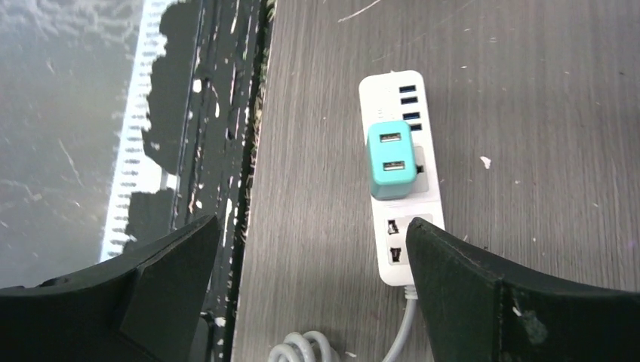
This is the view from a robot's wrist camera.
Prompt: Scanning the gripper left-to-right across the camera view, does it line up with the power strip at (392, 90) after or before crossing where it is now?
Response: after

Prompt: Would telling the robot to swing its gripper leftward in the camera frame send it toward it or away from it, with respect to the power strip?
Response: away from it

